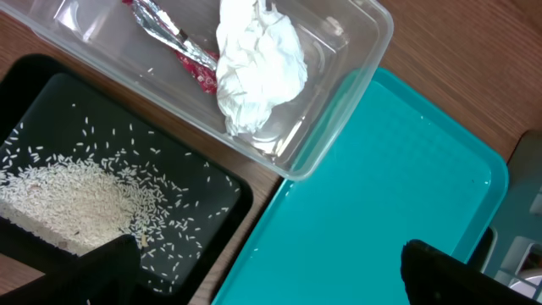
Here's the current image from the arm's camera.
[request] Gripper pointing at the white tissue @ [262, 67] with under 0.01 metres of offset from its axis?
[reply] no
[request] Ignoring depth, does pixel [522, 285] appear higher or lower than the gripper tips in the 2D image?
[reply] lower
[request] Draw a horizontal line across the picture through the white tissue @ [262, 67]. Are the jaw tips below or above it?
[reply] below
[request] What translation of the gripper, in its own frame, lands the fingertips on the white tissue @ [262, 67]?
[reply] 0.010 metres left, then 0.026 metres up, then 0.234 metres forward
